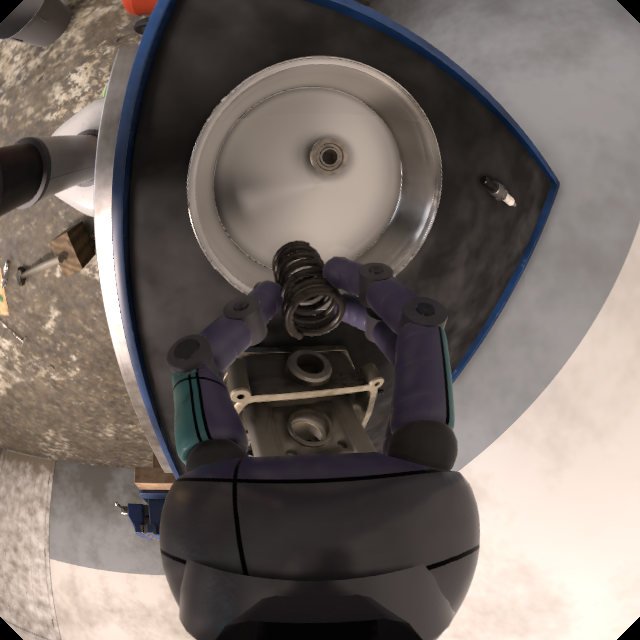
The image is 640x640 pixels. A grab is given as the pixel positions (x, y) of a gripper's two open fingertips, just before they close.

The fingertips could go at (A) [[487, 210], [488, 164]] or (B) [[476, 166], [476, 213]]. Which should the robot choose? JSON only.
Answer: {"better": "A", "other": "slips"}

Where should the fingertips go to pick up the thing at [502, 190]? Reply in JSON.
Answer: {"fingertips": [[490, 207], [502, 176]]}

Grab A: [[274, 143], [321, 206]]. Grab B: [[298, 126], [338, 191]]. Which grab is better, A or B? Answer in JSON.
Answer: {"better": "B", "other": "slips"}

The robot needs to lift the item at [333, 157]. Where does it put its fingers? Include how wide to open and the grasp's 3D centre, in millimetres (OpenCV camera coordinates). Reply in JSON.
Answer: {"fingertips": [[319, 191], [329, 122]], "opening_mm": 44, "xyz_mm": [3, -97, 136]}

